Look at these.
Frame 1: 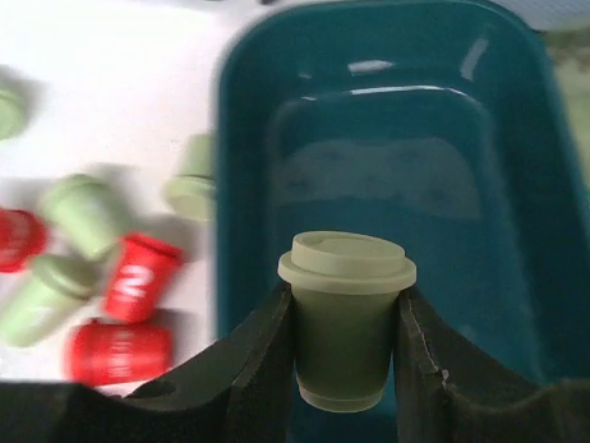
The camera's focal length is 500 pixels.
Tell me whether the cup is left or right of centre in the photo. Left.
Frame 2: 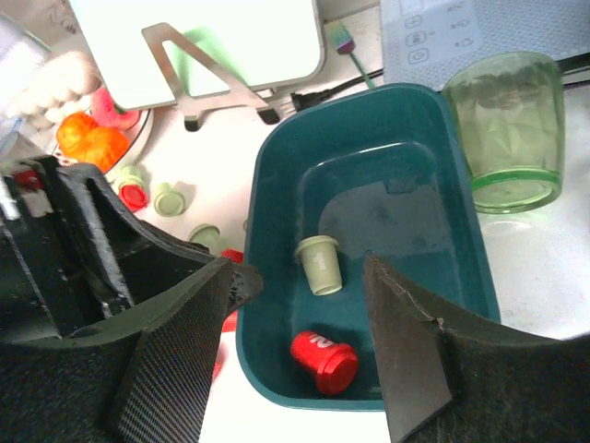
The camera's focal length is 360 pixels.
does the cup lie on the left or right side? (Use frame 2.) Right.
